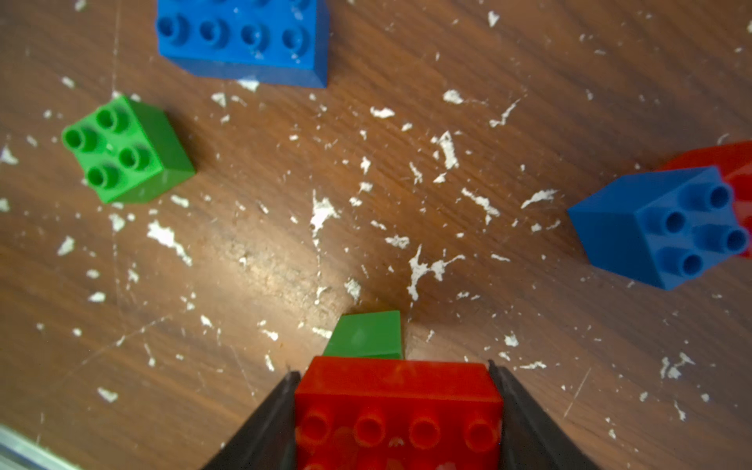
Prompt: With x increasing rightward in the image, would sorting the list [the green square brick near column 123, row 144, the small blue brick near column 656, row 226] by ascending x leave it unchanged?
Response: yes

Prompt: On a slide of this picture viewed from its printed side, which way from the green square brick near column 123, row 144 is the small blue brick near column 656, row 226, right or left?
Response: right

